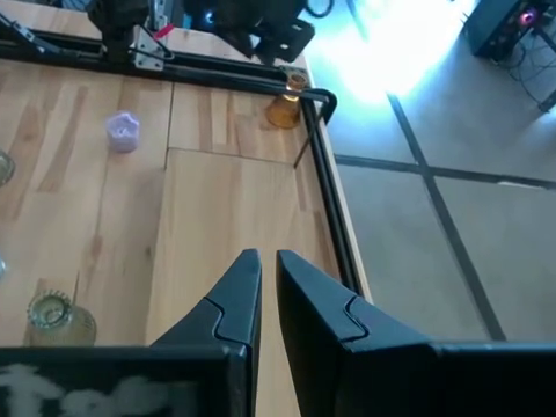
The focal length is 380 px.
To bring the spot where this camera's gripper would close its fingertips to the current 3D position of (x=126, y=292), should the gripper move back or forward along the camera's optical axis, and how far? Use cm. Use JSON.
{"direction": "forward", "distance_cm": 34.5}

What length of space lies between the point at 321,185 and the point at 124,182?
1.058ft

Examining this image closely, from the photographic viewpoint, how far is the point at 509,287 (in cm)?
182.7

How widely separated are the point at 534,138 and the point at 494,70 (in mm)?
792

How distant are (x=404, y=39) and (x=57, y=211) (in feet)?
10.502

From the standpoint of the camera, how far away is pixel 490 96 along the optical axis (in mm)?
2885

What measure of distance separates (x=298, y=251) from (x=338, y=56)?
7.901 ft

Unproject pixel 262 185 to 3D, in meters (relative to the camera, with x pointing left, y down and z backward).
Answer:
(0.025, -0.034, -0.561)

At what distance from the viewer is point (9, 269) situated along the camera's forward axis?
425 millimetres

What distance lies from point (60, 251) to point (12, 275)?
60 millimetres

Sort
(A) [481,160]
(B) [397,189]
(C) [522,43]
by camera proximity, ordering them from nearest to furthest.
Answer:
(B) [397,189] → (A) [481,160] → (C) [522,43]

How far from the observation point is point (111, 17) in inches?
23.09

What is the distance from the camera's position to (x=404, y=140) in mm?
2275

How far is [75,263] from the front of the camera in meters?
0.455

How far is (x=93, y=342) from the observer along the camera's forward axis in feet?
1.348

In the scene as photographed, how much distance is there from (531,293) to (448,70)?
6.023ft

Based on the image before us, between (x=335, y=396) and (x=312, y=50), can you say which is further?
(x=312, y=50)

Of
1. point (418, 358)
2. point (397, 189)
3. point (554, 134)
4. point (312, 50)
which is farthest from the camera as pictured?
point (554, 134)

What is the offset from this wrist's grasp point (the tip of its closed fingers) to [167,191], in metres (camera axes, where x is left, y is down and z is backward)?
(0.152, -0.041, -0.396)

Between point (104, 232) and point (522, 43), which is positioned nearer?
point (104, 232)

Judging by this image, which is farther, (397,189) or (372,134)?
(372,134)

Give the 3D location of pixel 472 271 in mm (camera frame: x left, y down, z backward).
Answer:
(-882, 288, -1815)

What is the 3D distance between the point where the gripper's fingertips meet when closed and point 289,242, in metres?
0.410

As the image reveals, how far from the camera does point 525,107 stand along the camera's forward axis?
292.8cm

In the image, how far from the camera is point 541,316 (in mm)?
1786

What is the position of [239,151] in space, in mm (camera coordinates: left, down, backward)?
(69, -100, -650)

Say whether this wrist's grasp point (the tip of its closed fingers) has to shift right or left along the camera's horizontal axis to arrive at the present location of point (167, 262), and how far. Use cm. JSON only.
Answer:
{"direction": "left", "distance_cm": 13.4}
